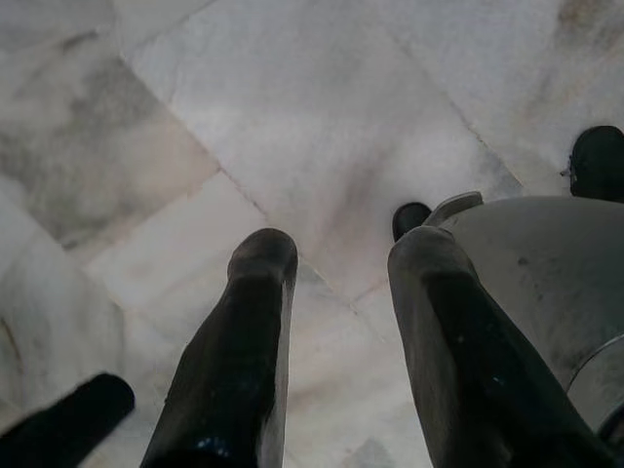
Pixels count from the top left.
**Are the camera and the point at x=178, y=375 separated by more than 1 inch?**
yes

**Are the camera and the point at x=175, y=284 separated by more than 12 inches?**
yes

**Are the camera and the point at x=66, y=270 separated by more than 10 inches?**
yes

**Are the camera and the point at x=450, y=25 separated by more than 10 inches?**
yes

**Are the camera and the point at x=402, y=222 separated by more than 10 inches?**
yes

**Are the camera and the point at x=16, y=96 separated by more than 10 inches?**
yes

